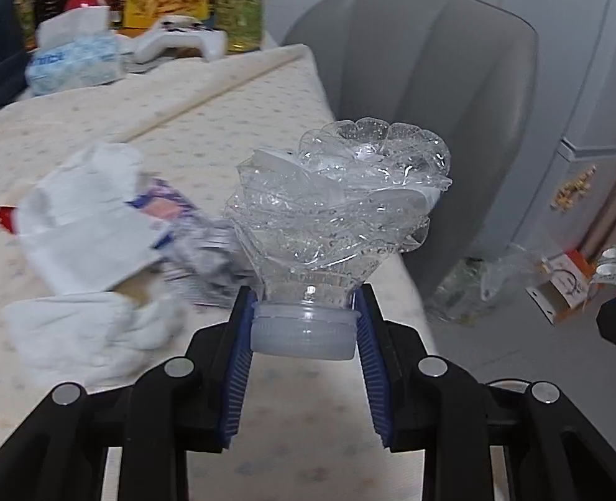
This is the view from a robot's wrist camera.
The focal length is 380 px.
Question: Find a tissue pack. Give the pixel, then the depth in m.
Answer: column 74, row 61, 0.388 m

